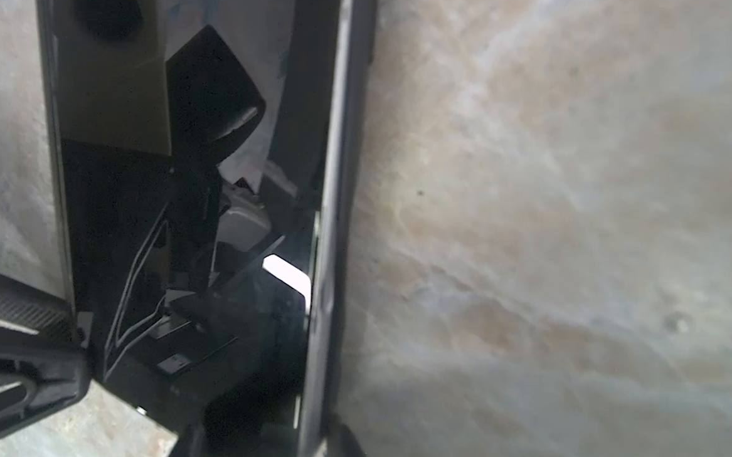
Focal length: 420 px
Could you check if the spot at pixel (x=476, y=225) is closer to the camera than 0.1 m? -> Yes
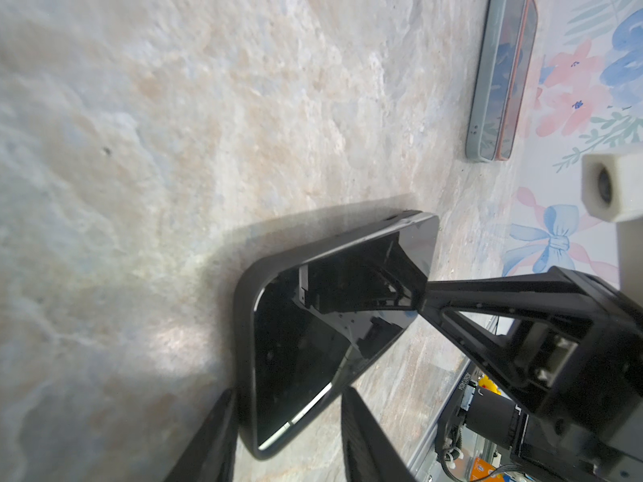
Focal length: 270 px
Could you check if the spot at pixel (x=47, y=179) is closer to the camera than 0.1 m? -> Yes
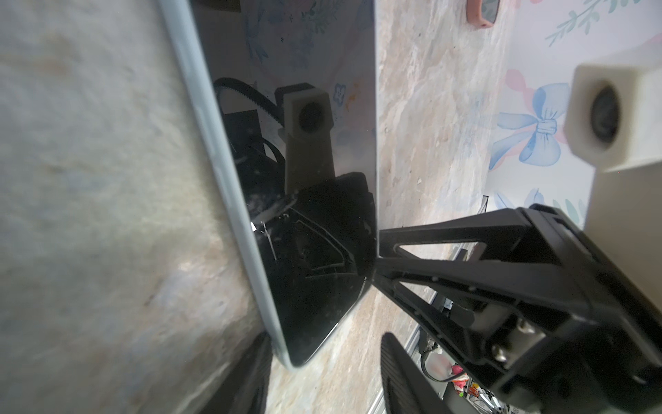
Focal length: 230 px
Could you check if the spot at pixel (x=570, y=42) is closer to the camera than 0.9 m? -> Yes
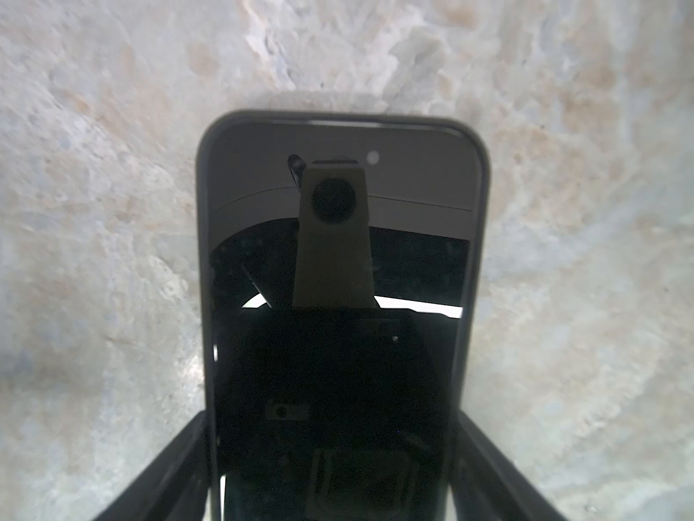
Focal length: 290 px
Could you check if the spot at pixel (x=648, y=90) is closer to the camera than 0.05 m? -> No
